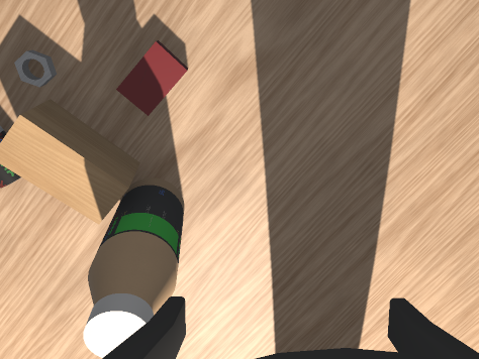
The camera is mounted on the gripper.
[request] Gripper needs to face the block at [153, 78]. What's the shift across and up/down?
(A) left by 3.2 inches; up by 4.1 inches
(B) right by 3.2 inches; down by 4.1 inches
(C) left by 3.2 inches; down by 4.1 inches
(D) right by 3.2 inches; up by 4.1 inches
[reply] (A)
[request] Would a 6 inches advance of the TCP along its approach vector fall short of the spot at pixel [3, 149]?
(A) Yes
(B) No
[reply] (B)
[request] Which way is the nut, left or right of the gripper jaws?
(A) right
(B) left
[reply] (B)
[request] How much farther forward along the gripper's axis is the bottle than the fingertips?
(A) 1.4 inches
(B) 2.5 inches
[reply] (B)
